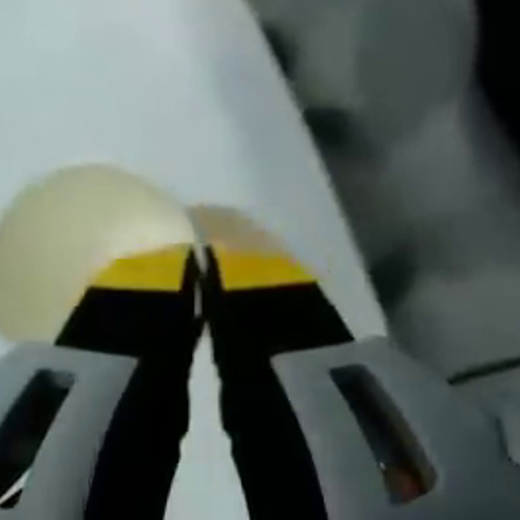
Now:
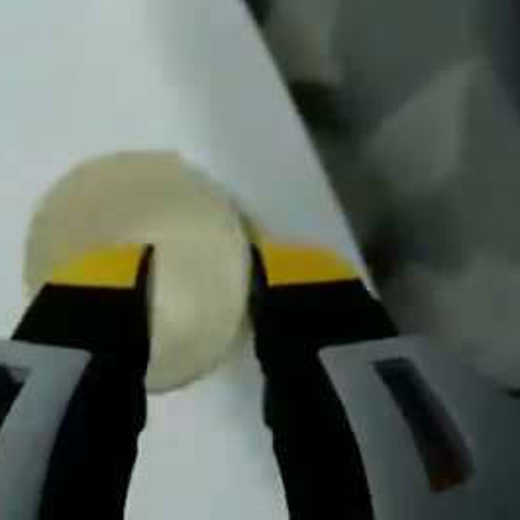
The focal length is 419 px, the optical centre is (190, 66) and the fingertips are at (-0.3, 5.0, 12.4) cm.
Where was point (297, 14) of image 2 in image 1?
[320, 58]
